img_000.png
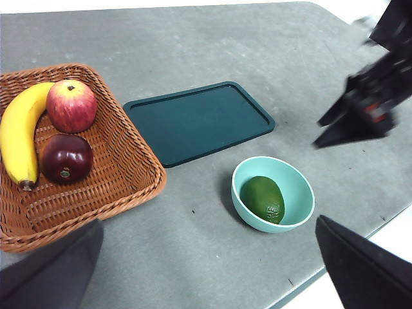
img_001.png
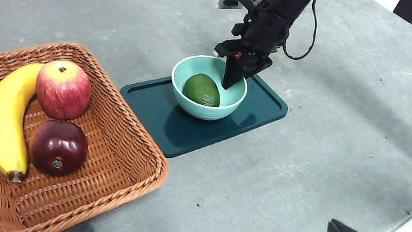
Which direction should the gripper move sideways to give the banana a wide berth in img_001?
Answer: Right.
